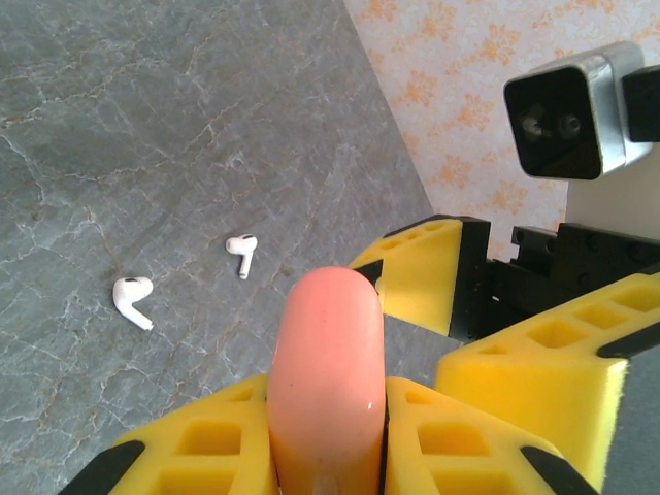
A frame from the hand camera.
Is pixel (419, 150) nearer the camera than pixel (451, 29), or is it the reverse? pixel (451, 29)
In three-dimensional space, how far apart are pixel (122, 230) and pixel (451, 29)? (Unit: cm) 55.0
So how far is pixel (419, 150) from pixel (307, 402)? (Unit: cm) 65.6
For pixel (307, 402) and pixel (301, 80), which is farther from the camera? pixel (301, 80)
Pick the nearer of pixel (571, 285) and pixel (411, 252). pixel (571, 285)
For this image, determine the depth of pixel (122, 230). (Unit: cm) 24.3
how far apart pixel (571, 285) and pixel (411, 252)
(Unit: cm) 6.4
